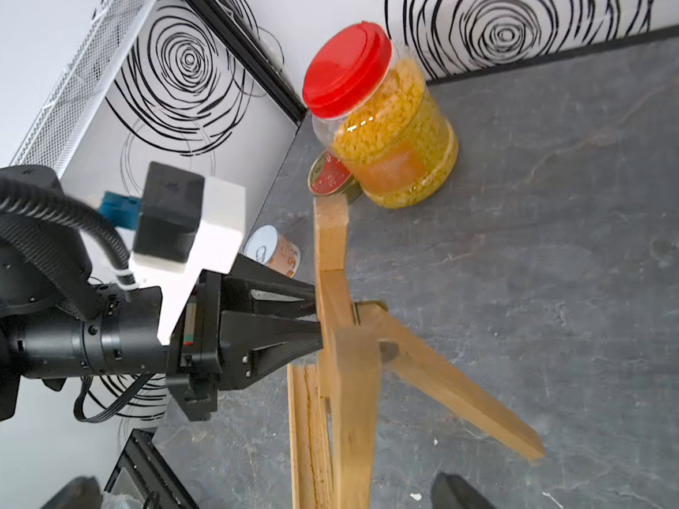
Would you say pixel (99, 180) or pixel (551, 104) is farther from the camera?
pixel (99, 180)
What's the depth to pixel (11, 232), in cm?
about 16.3 cm
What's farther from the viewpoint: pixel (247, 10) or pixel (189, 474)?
pixel (247, 10)
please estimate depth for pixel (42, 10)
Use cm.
about 52.3 cm
